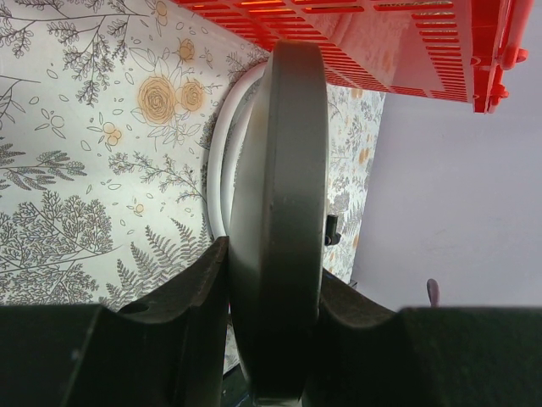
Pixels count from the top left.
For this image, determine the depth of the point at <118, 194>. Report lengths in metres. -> Approx. 0.27 m
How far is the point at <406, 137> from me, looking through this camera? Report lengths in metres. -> Approx. 0.88 m
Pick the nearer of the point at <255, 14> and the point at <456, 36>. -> The point at <456, 36>
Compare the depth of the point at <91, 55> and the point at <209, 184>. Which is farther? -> The point at <209, 184>
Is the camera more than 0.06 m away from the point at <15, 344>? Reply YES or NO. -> NO
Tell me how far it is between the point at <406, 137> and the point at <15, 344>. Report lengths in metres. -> Approx. 0.96 m
